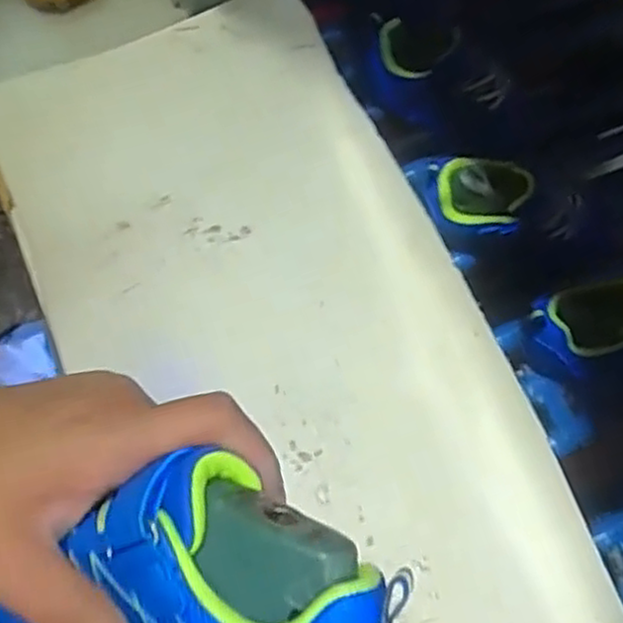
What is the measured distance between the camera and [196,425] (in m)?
0.255

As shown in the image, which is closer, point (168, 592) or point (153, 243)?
point (168, 592)

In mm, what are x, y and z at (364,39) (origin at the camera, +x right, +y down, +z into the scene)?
(41, -213, 542)

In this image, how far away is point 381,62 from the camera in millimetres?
532

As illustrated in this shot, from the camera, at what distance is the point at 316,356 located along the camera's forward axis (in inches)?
17.25

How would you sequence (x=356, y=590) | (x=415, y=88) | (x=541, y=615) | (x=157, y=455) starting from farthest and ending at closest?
1. (x=415, y=88)
2. (x=541, y=615)
3. (x=157, y=455)
4. (x=356, y=590)

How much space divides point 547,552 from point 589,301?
0.525 ft

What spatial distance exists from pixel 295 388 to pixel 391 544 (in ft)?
0.332

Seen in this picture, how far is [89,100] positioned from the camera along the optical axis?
48.1 centimetres

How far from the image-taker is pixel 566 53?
566 mm

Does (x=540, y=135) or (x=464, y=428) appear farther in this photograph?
(x=540, y=135)

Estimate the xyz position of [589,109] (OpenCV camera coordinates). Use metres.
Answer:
(0.224, -0.164, 0.573)

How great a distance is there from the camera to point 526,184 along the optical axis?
47.5cm

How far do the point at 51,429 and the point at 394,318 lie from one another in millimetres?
244

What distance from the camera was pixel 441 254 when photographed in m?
0.457

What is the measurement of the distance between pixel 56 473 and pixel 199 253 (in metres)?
0.231

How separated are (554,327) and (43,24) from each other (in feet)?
1.389

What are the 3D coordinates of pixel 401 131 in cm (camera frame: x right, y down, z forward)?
(7.1, -14.3, 55.4)

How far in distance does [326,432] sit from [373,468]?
0.033 meters

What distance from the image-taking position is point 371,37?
53.3cm

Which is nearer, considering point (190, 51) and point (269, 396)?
point (269, 396)

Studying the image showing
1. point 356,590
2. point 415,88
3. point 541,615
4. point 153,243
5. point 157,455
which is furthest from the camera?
point 415,88

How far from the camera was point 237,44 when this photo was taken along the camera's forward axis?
498 mm
